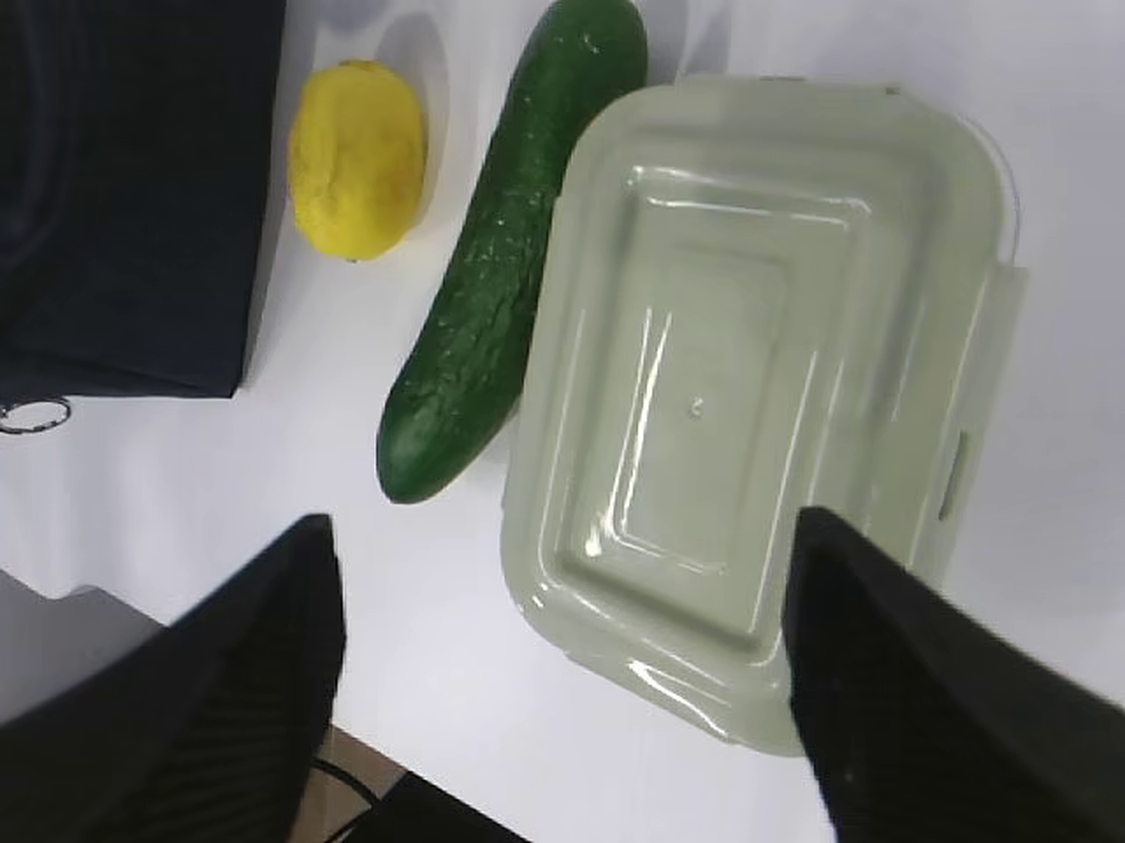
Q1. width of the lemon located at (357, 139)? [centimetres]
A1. Looks like 4.5 cm.

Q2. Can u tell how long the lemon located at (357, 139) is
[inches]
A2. It's 2.6 in long.

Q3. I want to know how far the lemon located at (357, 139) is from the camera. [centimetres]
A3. 28.7 cm from the camera.

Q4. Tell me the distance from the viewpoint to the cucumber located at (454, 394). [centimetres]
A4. About 26.4 cm.

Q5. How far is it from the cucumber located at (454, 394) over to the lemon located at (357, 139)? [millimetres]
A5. Roughly 94 mm.

